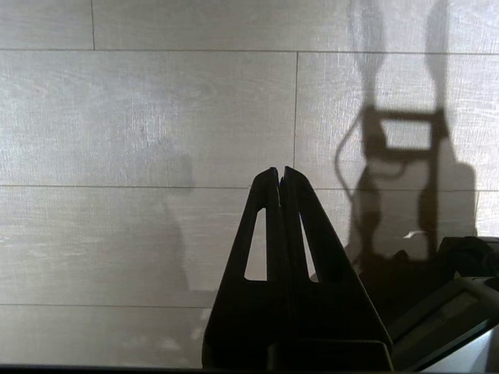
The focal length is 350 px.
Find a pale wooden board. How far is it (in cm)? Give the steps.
Pixel: (29, 118)
Edge pixels: (101, 185), (102, 52)
Span in pixels = sqrt((102 - 101)^2 + (185 - 52)^2) = 133 px
True span ≈ 19.1 cm
Distance = focal length * true span / span in pixels = 350 * 19.1 / 133 = 50.3 cm
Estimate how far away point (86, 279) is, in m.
0.550
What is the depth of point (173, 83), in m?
0.492
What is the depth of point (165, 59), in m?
0.485
